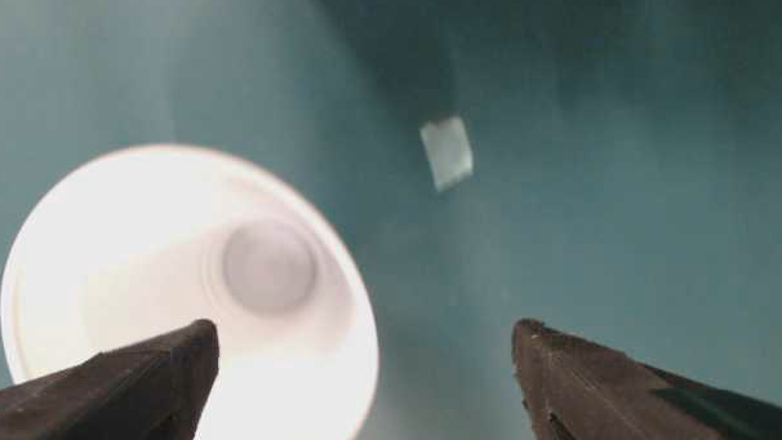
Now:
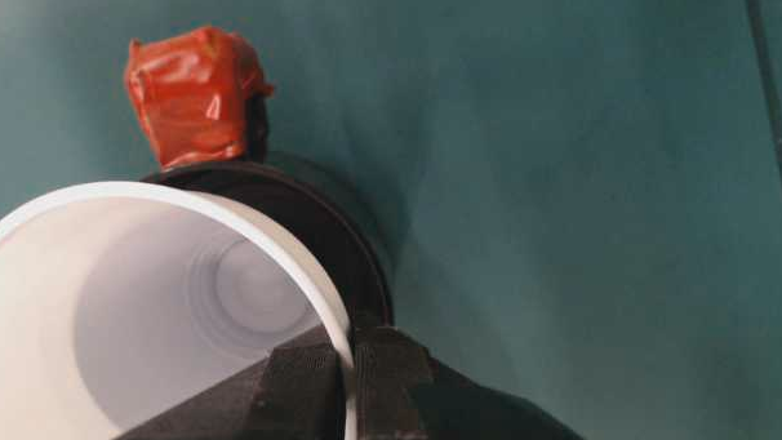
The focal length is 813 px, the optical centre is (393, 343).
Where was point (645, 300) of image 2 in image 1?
out of view
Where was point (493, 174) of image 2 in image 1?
out of view
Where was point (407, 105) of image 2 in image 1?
out of view
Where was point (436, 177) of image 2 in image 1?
out of view
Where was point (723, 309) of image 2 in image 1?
out of view
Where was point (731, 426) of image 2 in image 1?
out of view
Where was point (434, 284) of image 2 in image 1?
out of view
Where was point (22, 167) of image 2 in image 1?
out of view
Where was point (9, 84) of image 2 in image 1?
out of view
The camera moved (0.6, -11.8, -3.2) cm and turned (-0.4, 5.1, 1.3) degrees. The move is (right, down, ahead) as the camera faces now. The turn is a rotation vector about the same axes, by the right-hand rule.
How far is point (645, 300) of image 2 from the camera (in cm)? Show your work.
In image 1: out of view, so can't triangulate
Estimated depth ≈ 24.1 cm
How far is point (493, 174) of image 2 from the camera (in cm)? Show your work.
In image 1: out of view, so can't triangulate
Estimated depth ≈ 23.0 cm
